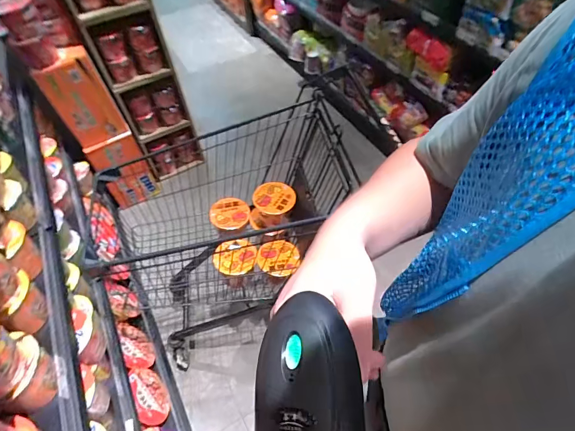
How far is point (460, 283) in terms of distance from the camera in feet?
0.890

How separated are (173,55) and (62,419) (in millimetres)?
2104

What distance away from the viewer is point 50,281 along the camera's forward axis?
0.877 m

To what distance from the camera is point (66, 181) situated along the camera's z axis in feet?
4.607

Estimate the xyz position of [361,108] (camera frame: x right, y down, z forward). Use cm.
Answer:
(39.0, -56.2, 189.4)

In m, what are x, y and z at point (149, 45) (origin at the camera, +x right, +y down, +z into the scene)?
(-0.578, -0.710, 1.511)

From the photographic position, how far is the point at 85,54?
4.736ft

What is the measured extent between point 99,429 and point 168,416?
0.466 metres

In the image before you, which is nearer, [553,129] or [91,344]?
[553,129]

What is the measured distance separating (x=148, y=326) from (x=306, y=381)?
4.475 feet

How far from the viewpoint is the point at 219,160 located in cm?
172.4

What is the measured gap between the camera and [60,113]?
58.21 inches

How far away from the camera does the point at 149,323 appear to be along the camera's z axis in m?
1.413

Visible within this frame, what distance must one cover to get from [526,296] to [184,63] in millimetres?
2437

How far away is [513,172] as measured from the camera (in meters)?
0.243

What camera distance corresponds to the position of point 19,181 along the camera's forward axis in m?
1.007

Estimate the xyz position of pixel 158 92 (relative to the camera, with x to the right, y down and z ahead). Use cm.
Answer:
(-57.1, -54.4, 159.7)

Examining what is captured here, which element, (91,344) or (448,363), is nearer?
(448,363)

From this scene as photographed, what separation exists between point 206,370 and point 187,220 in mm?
603

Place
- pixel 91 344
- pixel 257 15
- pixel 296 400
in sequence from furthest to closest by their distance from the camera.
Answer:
pixel 257 15, pixel 91 344, pixel 296 400

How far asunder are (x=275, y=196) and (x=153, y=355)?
0.761 m

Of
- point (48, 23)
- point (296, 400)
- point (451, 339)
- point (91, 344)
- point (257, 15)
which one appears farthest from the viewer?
point (257, 15)

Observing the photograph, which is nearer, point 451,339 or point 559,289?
point 559,289
